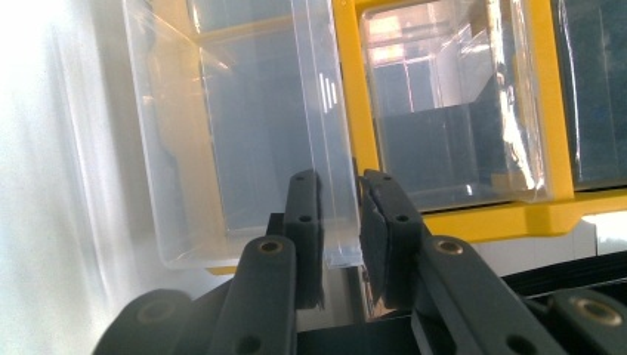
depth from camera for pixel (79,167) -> 12.5 cm
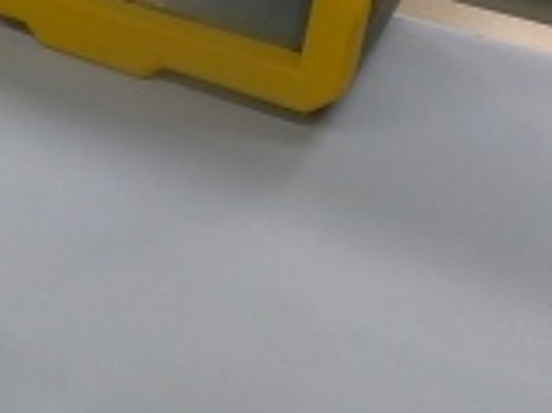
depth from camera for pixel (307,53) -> 26.7 cm
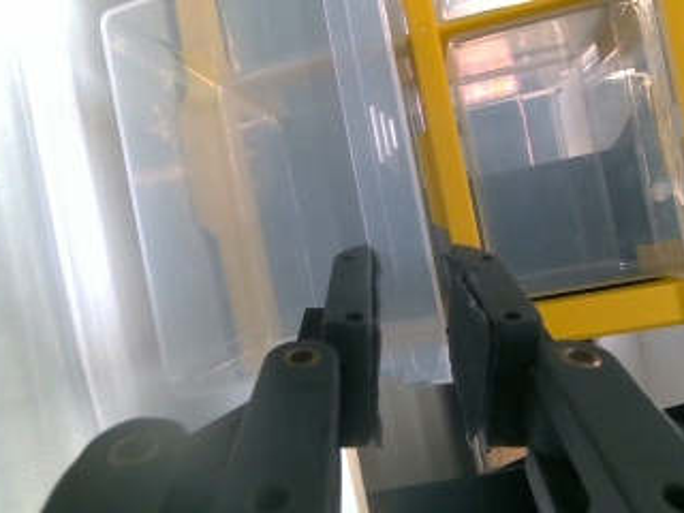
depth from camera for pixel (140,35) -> 12.0 cm
